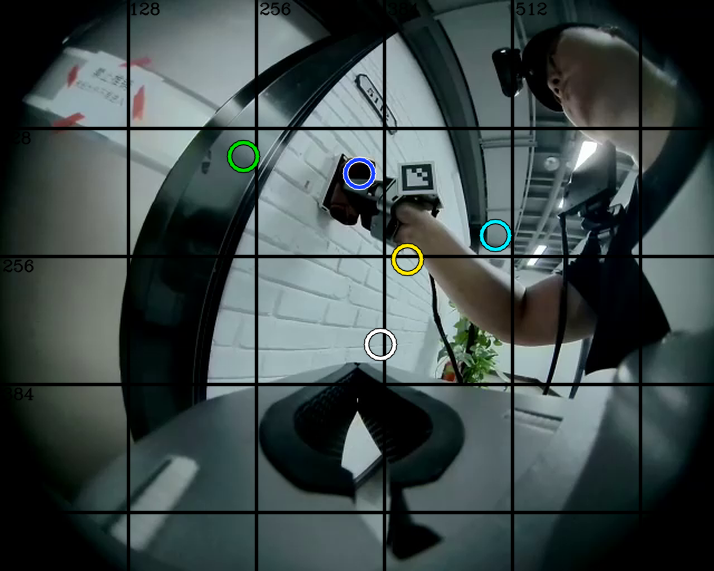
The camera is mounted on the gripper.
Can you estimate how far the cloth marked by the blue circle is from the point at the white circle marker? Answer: roughly 0.578 m
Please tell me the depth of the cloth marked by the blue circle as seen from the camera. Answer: roughly 0.312 m
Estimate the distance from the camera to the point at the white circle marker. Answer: roughly 0.640 m
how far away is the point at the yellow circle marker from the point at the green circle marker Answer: roughly 0.681 m
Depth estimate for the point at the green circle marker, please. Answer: roughly 0.182 m
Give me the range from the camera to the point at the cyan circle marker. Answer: roughly 2.904 m
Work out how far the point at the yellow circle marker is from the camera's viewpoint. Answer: roughly 0.736 m
